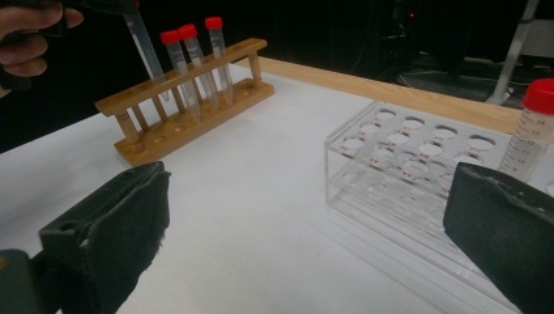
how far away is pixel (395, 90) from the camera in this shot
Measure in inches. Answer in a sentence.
Looking through the camera, pixel (395, 90) is about 18.0 in away.
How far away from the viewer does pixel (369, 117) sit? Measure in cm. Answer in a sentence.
Pixel (369, 117) sits 24.1 cm from the camera.
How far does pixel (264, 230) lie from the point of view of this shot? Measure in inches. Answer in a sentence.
From the lens, pixel (264, 230) is about 9.9 in away.
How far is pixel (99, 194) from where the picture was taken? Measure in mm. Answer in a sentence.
In this image, the depth of pixel (99, 194) is roughly 69 mm.
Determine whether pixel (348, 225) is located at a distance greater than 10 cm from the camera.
yes
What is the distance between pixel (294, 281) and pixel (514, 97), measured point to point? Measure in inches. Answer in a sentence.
distance from pixel (294, 281) to pixel (514, 97) is roughly 68.8 in
